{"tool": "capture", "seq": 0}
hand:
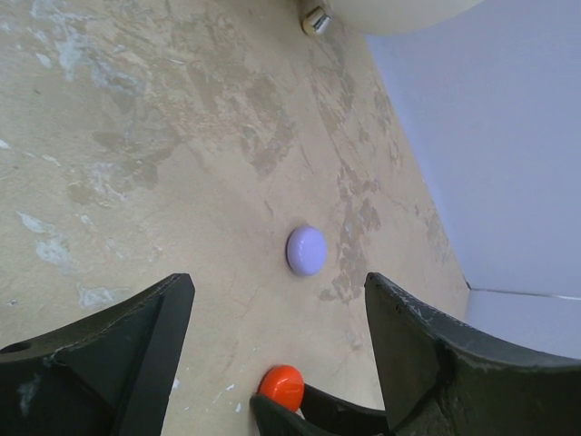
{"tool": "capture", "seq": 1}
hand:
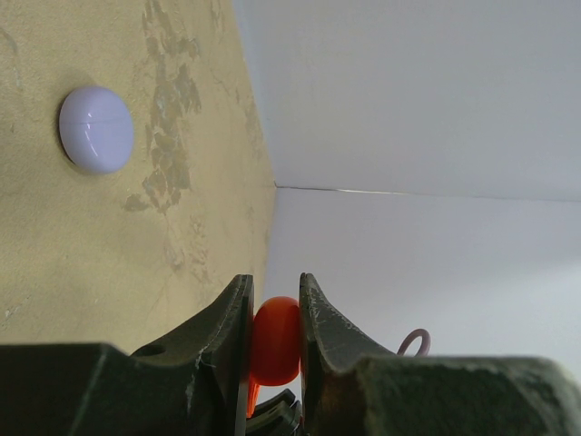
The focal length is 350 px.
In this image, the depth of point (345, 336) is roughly 8.3 cm.
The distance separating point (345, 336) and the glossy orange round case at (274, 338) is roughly 4.3 cm.
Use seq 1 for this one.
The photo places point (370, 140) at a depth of 74.4 cm.
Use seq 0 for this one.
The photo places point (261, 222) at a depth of 32.3 cm.
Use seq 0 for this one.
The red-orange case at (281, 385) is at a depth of 31.0 cm.
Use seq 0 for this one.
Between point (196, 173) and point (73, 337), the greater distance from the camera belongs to point (196, 173).
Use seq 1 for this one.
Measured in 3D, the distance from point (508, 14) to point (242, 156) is 42.3 cm.
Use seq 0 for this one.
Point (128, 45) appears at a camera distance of 23.0 cm.
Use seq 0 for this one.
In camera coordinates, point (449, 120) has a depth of 57.0 cm.
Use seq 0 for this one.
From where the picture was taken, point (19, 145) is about 18.4 cm away.
